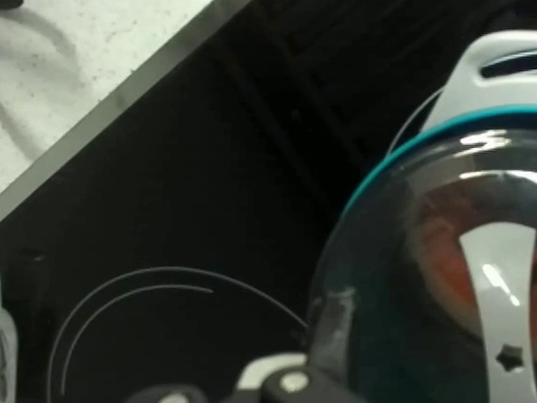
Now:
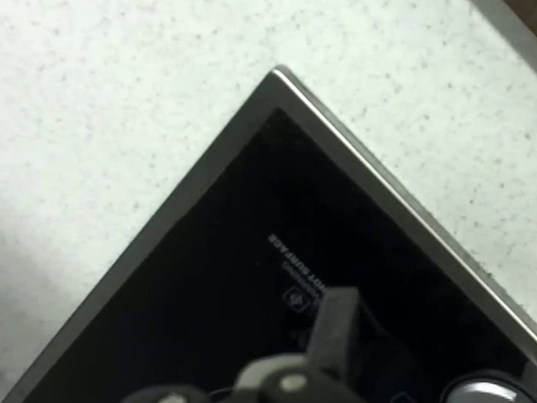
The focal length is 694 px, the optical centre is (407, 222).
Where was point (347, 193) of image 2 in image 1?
out of view
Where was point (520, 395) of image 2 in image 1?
out of view
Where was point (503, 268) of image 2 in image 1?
out of view
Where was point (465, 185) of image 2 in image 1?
out of view
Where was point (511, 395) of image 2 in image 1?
out of view
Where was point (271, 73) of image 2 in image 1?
out of view
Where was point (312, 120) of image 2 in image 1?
out of view
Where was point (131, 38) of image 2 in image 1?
out of view
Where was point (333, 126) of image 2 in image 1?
out of view
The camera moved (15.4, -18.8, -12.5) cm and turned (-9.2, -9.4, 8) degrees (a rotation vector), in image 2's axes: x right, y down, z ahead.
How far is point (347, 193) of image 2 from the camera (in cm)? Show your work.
Same point in image 1: out of view, so can't triangulate
Depth by eye ≈ 27.3 cm
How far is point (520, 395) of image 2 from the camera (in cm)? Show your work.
Same point in image 1: out of view, so can't triangulate
Depth by eye ≈ 28.6 cm
